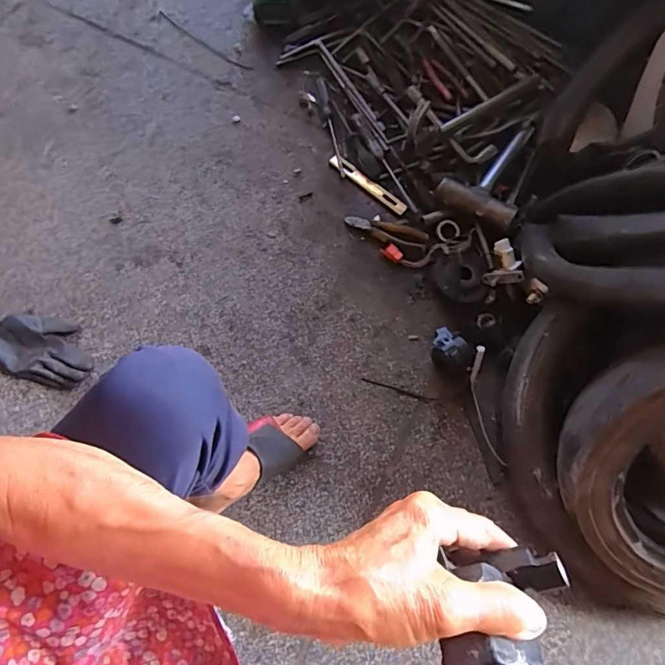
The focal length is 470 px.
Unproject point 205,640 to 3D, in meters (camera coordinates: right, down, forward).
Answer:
(-0.104, 0.251, 0.371)

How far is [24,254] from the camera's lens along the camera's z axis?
0.79 metres

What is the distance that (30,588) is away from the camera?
1.007 ft

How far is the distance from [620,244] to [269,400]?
53.4cm

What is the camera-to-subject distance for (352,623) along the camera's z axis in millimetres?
216

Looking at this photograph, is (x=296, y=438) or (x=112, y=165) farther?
(x=112, y=165)

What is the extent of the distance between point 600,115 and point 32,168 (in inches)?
40.87

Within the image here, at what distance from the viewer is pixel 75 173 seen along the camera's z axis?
860 millimetres

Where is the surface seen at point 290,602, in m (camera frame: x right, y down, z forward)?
(-0.021, 0.130, 0.223)

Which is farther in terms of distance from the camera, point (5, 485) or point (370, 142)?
point (370, 142)

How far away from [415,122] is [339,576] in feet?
2.74

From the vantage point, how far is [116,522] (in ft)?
0.81

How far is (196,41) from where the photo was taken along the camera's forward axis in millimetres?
1013

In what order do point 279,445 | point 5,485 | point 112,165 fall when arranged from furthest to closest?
point 112,165
point 279,445
point 5,485

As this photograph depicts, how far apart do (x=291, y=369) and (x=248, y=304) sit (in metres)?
0.14

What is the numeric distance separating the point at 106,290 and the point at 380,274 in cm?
48.4

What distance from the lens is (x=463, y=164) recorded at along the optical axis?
0.93 metres

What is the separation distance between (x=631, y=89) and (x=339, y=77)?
0.53 m

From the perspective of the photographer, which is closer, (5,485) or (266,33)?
(5,485)

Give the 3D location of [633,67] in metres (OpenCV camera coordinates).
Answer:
(0.499, -0.441, 0.838)

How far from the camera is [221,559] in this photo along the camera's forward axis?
0.774ft

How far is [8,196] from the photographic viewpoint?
0.83 m

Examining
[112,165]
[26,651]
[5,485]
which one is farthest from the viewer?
[112,165]
